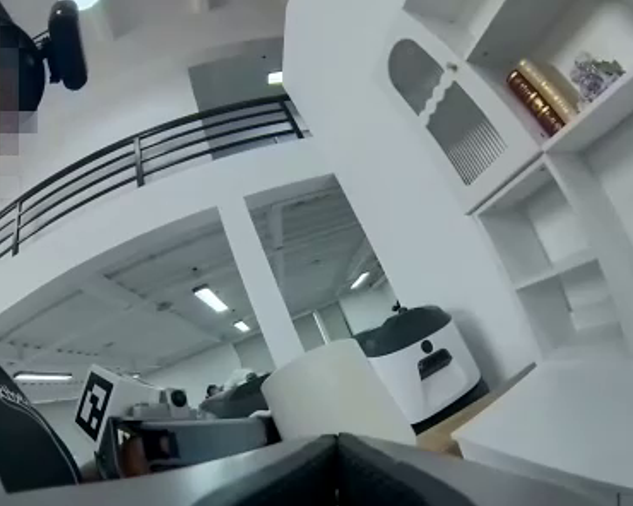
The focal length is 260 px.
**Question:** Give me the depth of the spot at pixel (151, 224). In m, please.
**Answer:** ~1.8 metres.

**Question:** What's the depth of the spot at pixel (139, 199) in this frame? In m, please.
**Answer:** ~1.9 metres.

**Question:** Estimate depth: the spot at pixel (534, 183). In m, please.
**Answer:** ~0.6 metres.

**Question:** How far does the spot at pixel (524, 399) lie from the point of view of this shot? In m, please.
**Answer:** ~0.4 metres.

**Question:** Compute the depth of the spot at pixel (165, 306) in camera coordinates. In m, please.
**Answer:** ~3.3 metres.

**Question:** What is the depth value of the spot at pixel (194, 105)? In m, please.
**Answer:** ~2.8 metres.

